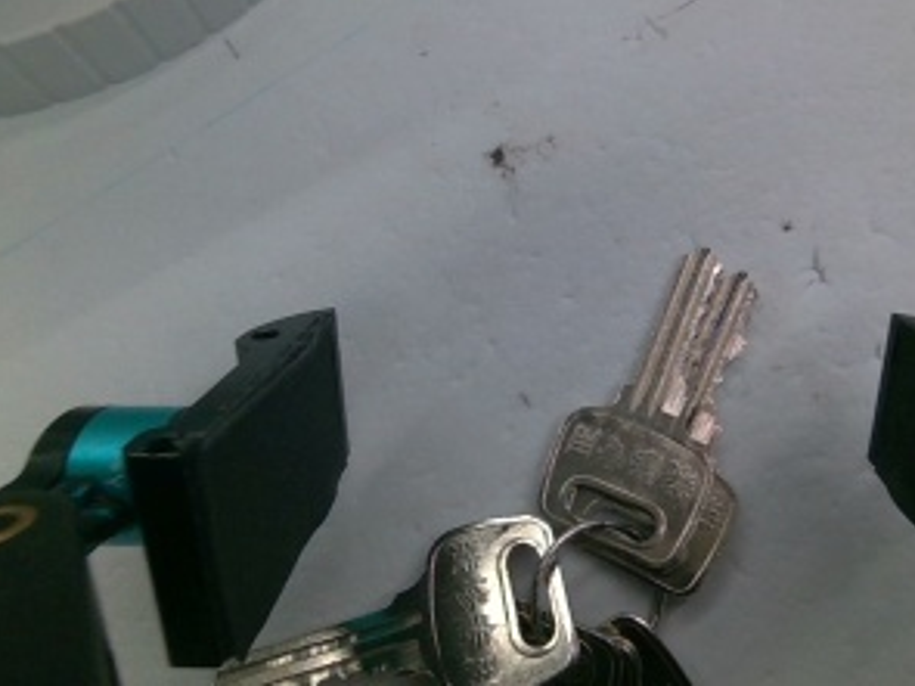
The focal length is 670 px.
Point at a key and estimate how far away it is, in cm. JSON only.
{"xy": [631, 467], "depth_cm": 10.1}
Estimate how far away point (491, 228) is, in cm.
11.8
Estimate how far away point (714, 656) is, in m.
0.097
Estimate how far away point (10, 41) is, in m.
0.114
